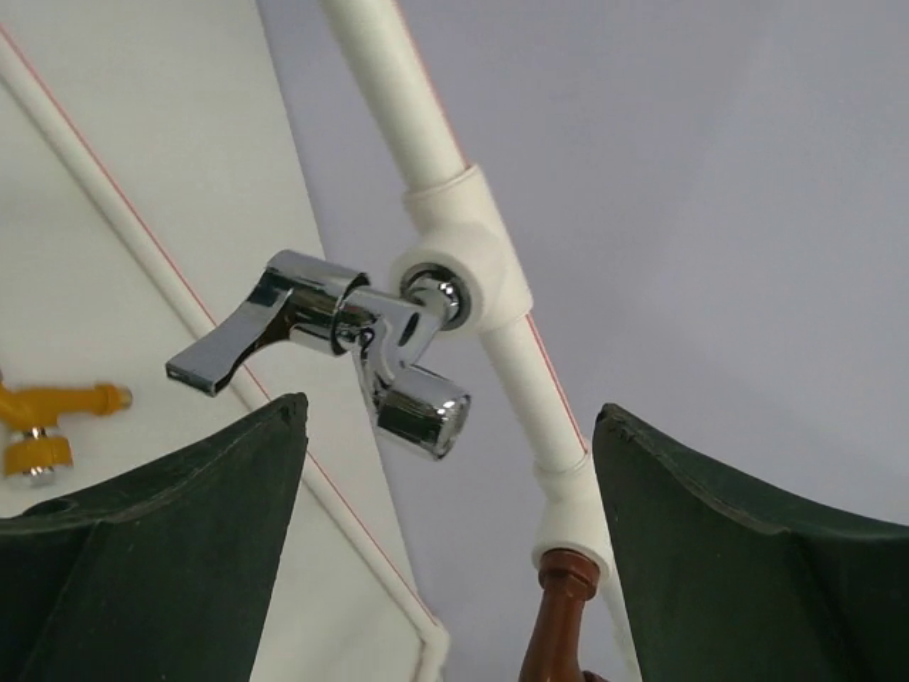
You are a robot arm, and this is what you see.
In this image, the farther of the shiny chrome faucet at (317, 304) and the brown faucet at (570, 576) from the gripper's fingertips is the brown faucet.
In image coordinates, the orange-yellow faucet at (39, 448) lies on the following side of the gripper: left.
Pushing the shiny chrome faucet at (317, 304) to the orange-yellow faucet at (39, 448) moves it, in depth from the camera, farther
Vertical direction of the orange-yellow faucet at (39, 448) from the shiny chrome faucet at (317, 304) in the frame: down
